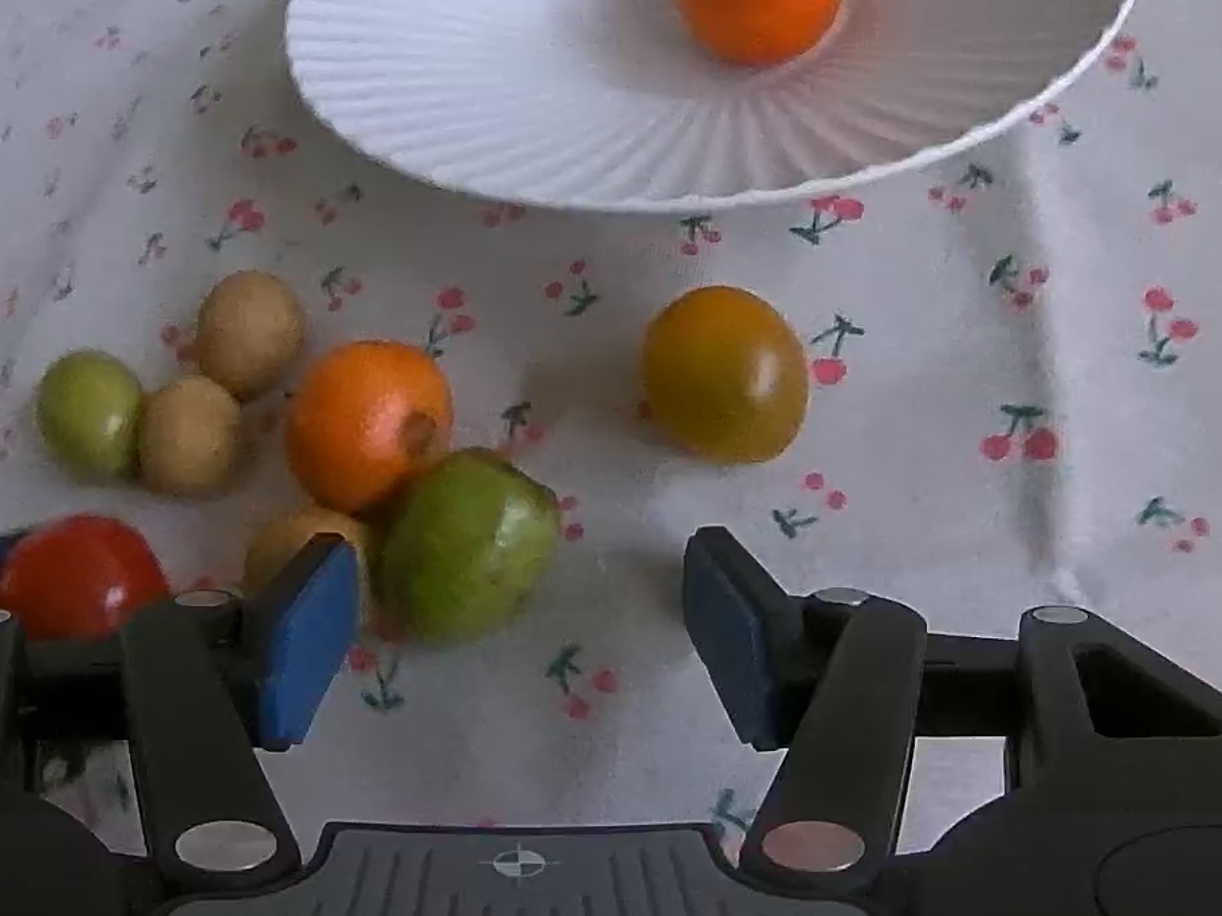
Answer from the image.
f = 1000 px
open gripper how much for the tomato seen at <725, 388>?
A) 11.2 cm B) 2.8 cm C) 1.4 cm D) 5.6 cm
B

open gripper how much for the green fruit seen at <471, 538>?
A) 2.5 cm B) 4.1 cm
A

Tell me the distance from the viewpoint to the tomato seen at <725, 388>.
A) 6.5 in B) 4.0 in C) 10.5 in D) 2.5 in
A

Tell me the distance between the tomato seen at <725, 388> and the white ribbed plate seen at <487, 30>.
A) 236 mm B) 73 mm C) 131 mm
C

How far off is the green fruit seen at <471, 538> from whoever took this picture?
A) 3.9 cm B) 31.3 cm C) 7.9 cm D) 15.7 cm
D

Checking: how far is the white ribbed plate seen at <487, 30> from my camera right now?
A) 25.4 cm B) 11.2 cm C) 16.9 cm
A

